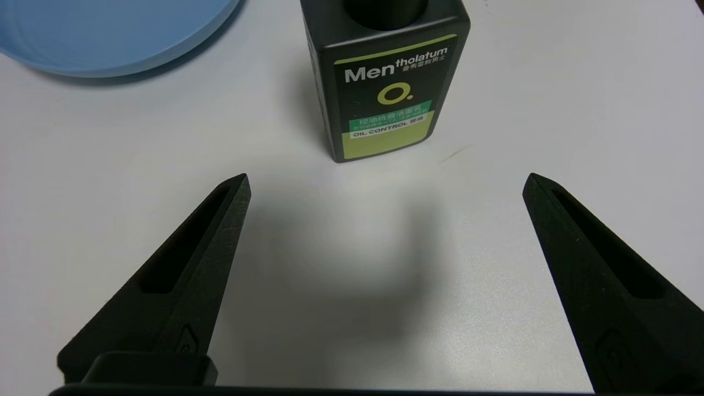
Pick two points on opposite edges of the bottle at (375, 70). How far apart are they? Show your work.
True span ~ 6.3 cm
Edge pixels: (315, 82), (459, 55)
Apparent span = sqrt((459 - 315)**2 + (82 - 55)**2) = 147 px
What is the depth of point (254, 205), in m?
0.218
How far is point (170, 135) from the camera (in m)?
0.237
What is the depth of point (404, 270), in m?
0.203
